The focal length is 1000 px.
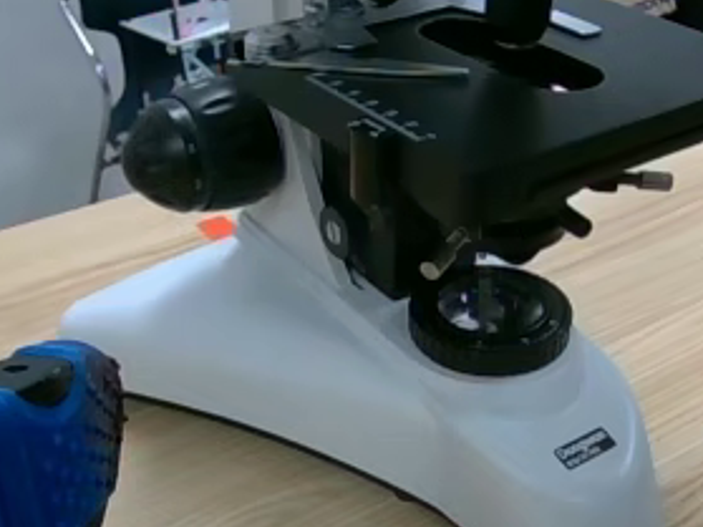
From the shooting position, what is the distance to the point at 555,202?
0.292 meters

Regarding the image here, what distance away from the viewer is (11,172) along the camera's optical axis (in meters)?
1.630

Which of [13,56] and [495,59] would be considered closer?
[495,59]

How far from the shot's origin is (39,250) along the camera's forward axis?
0.614 m

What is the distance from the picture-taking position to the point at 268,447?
0.451m

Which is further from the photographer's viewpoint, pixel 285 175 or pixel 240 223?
pixel 240 223

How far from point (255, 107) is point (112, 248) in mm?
236

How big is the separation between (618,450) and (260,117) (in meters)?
0.193

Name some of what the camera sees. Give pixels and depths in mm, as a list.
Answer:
- microscope [429, 205]: 289 mm

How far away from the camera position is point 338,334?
417mm

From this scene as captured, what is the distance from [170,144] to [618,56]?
0.176 meters

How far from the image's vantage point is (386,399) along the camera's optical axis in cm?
38.8

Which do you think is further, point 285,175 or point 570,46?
point 285,175

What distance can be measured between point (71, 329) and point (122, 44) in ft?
3.457

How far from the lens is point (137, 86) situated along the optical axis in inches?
57.95

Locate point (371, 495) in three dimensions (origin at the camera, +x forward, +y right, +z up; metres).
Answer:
(0.422, 0.009, -0.101)

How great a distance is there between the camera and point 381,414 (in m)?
0.390

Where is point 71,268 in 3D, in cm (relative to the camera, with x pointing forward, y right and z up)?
(59.5, -16.4, -0.4)
